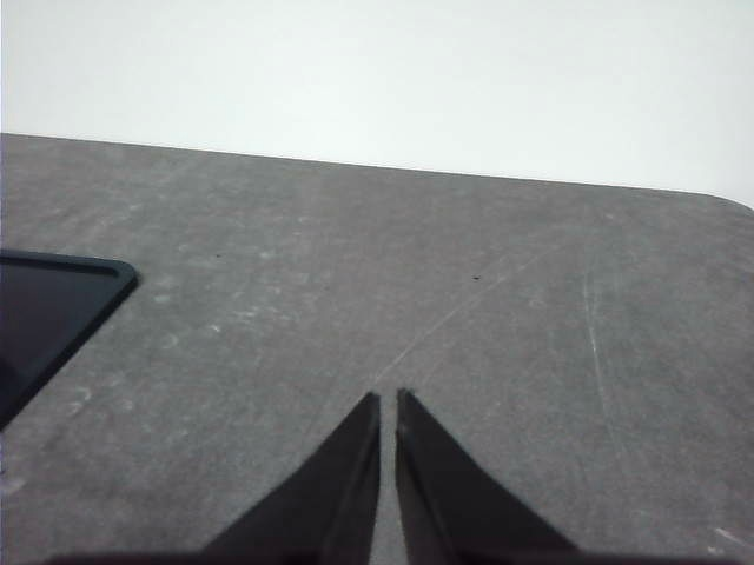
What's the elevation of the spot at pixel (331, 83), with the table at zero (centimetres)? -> 10.1 cm.
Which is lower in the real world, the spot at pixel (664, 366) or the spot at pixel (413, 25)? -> The spot at pixel (664, 366).
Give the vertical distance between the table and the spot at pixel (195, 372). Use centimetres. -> 0.0 cm.
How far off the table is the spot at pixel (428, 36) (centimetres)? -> 16.3 cm.
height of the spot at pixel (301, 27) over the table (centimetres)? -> 15.9 cm.
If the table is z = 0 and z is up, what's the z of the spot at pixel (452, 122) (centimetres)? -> 7.0 cm.
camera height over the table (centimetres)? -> 22.3 cm.
